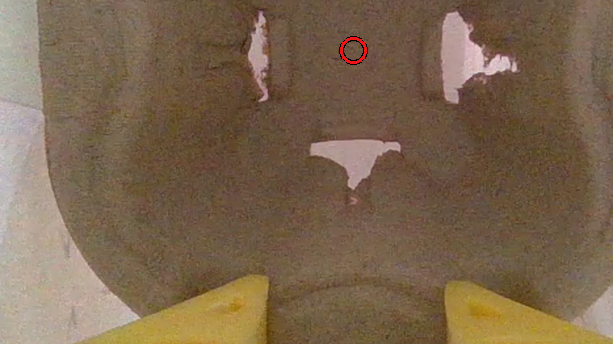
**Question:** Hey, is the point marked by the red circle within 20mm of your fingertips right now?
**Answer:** No

